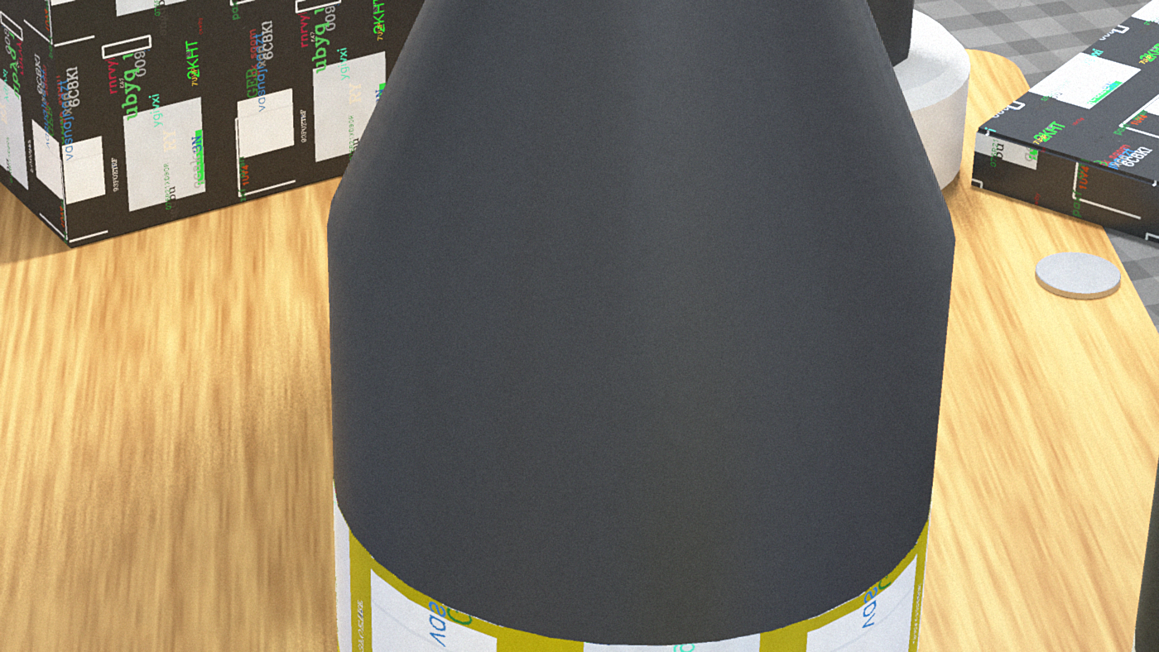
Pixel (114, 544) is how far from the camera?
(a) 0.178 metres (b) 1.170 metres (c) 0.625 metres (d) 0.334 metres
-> c
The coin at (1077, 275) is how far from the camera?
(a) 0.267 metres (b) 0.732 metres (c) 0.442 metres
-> b
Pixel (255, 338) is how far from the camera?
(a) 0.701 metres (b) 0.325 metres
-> a
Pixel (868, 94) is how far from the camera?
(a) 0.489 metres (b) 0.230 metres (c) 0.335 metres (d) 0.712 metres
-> c
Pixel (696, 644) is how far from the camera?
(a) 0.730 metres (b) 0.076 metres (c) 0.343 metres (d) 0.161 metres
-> c
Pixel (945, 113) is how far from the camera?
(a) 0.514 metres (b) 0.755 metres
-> b
